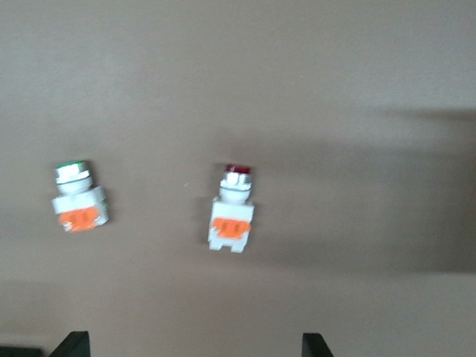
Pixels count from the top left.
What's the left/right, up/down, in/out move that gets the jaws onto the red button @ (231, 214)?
Right 2.2 centimeters, up 4.9 centimeters, forward 17.7 centimeters.
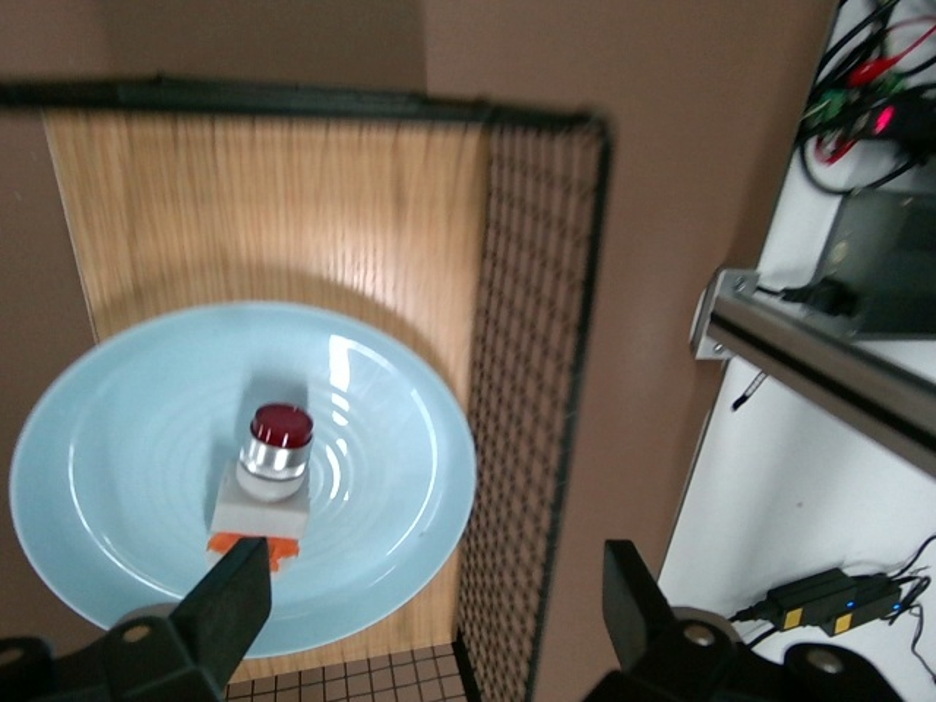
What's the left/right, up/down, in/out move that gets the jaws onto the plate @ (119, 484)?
Left 14.3 centimeters, up 0.0 centimeters, forward 7.9 centimeters.
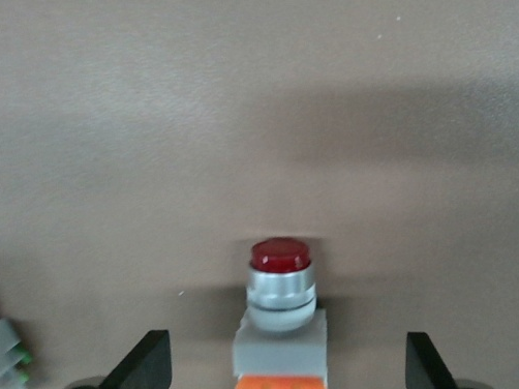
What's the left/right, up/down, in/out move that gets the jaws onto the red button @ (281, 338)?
Left 0.2 centimeters, up 0.9 centimeters, back 0.6 centimeters.
